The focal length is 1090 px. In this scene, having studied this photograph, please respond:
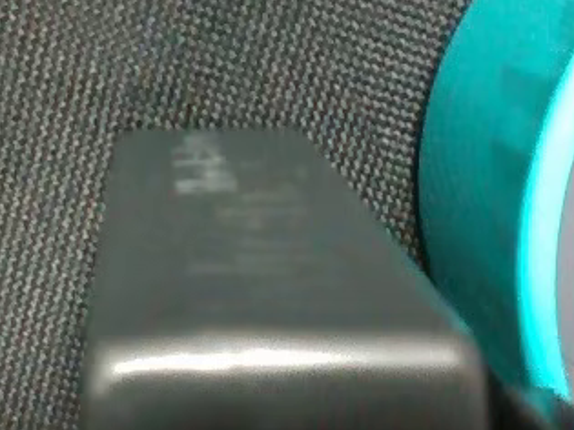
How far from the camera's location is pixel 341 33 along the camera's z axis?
0.18 metres

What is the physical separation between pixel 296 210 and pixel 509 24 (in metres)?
0.05

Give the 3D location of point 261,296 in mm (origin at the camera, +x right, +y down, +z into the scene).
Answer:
(-2, 7, 100)

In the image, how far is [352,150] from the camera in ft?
0.61

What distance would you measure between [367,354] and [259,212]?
38 mm

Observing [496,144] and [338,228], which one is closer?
[338,228]

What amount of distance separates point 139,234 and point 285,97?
7.1cm

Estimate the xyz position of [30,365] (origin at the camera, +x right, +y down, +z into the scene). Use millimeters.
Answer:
(-44, 26, 187)

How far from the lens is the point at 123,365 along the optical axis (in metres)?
0.09

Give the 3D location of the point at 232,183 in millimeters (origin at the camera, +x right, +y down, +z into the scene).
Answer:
(-7, -4, 138)

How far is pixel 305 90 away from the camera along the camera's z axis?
18.3cm

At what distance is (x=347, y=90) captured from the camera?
18.4 cm

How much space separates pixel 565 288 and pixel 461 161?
1.88 inches

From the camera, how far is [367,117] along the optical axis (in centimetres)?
18.5

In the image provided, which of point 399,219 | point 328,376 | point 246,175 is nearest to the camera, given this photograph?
point 328,376

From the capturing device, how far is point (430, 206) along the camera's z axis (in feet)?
0.58

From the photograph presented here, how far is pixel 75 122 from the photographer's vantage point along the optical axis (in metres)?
0.18

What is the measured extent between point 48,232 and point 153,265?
3.13 inches

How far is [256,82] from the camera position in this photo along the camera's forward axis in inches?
7.14

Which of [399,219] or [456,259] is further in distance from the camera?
[399,219]

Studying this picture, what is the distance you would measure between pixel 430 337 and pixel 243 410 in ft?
0.06

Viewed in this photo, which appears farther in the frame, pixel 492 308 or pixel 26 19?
pixel 26 19

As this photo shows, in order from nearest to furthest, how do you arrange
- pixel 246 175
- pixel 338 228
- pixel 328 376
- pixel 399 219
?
pixel 328 376 < pixel 338 228 < pixel 246 175 < pixel 399 219
